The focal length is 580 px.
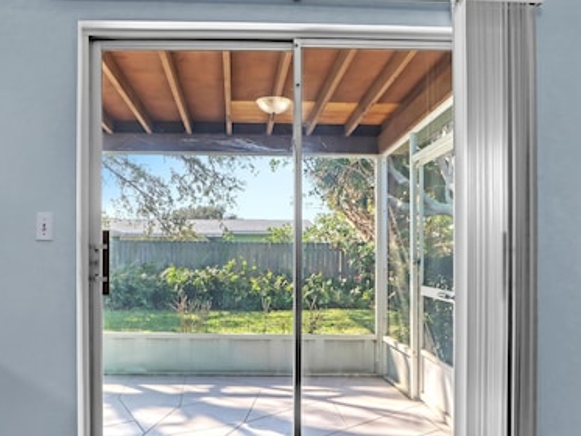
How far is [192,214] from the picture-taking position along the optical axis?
2732 mm

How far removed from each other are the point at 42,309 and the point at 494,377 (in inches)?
78.3

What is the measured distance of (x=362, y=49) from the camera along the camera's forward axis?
275cm

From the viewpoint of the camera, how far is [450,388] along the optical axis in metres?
2.67

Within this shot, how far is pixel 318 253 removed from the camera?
2716 mm

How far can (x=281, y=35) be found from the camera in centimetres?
269

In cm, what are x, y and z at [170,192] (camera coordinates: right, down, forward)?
(-57, -12, 274)

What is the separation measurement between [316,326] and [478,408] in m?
0.79

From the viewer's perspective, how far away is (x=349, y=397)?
2.70 metres

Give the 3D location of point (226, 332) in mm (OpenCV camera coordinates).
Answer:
(-305, 545, 2728)

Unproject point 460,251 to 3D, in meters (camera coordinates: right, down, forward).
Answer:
(0.75, 0.15, 2.60)

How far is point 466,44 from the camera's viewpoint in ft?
8.47

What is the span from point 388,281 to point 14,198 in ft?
5.67

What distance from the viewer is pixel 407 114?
9.13ft

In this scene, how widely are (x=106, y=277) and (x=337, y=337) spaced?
1.11m

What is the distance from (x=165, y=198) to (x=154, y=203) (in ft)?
0.18

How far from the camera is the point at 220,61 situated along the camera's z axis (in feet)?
8.99

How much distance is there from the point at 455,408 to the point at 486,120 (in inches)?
49.8
